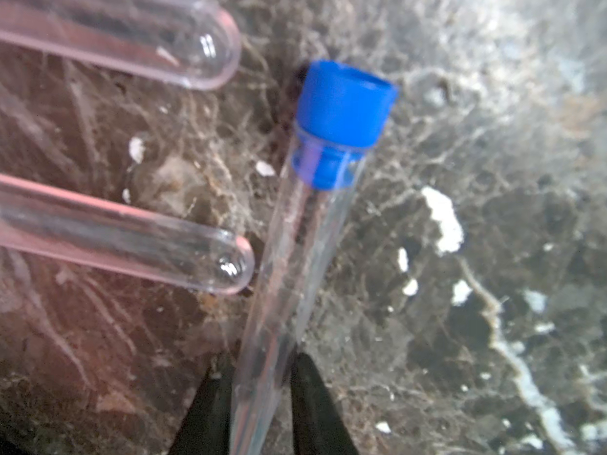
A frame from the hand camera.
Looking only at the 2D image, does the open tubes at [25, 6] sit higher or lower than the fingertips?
higher
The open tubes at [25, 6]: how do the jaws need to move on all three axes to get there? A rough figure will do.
left by 4 cm, up by 9 cm, forward by 1 cm
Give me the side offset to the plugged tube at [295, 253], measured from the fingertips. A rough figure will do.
right by 1 cm
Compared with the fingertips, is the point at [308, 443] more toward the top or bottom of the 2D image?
bottom
